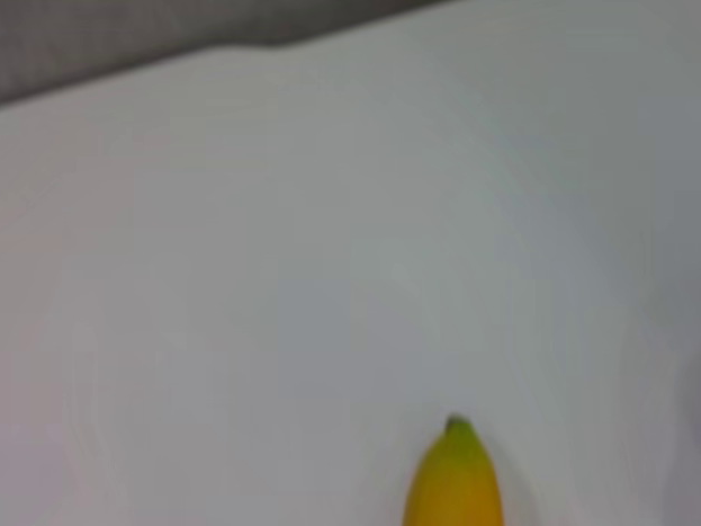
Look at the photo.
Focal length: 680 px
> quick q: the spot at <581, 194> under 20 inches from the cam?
yes
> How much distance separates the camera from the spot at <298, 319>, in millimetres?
Approximately 318 millimetres.
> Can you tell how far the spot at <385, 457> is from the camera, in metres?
Roughly 0.273 metres from the viewpoint.
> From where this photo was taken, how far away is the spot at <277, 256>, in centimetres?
34.2 centimetres or so.
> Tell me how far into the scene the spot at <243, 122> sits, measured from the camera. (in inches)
I'd say 15.9 inches.
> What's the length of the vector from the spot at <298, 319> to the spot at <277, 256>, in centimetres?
Roughly 4.0 centimetres.
